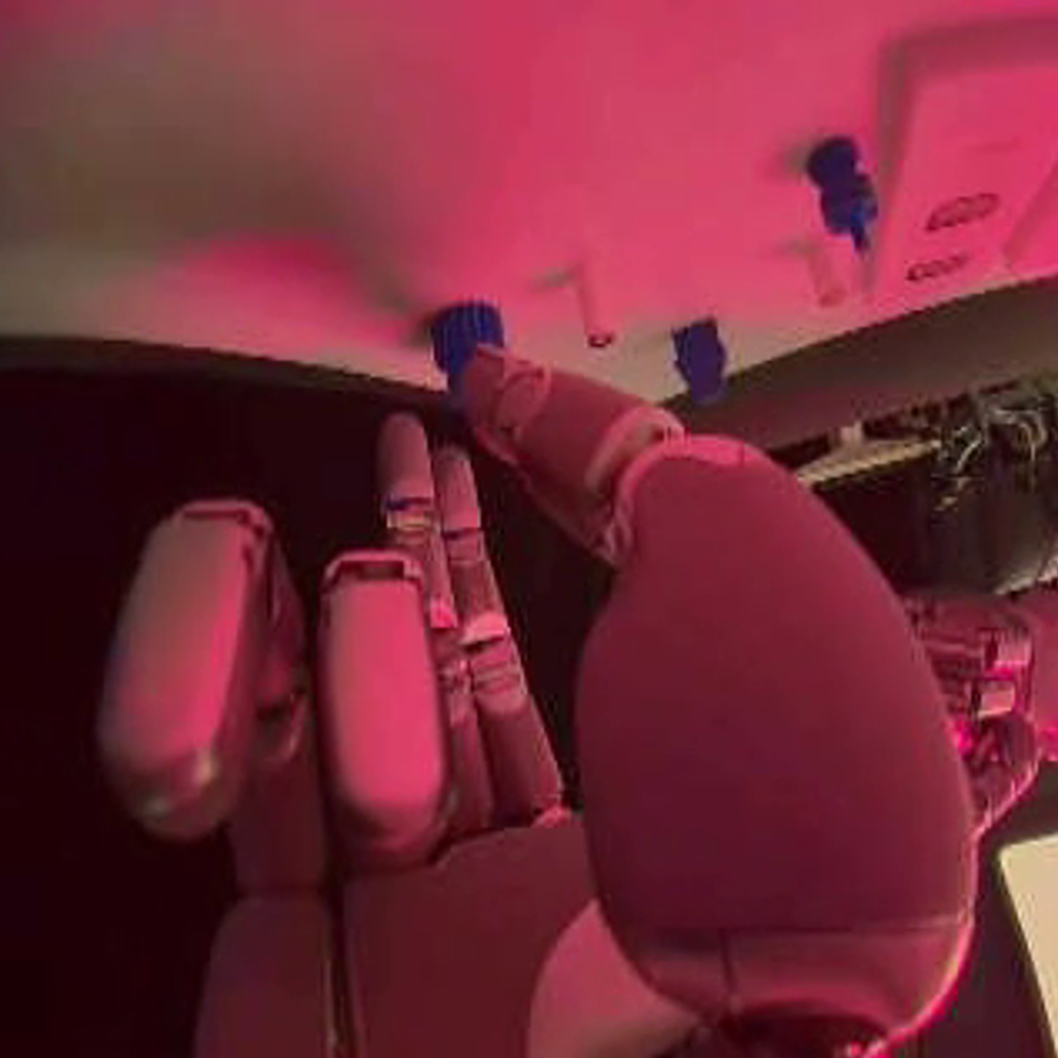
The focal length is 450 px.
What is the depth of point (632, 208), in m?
0.098
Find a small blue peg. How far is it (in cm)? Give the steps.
Location: (462, 335)
Endpoints: (439, 361), (493, 307)
Size in the image = √((493 − 439)² + (361 − 307)²) = 76 px
Physical size ≈ 2.0 cm
Distance = focal length × physical size ÷ size in the image = 450 × 2.0 ÷ 76 = 11.8 cm
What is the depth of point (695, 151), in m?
0.081
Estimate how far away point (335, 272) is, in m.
0.091
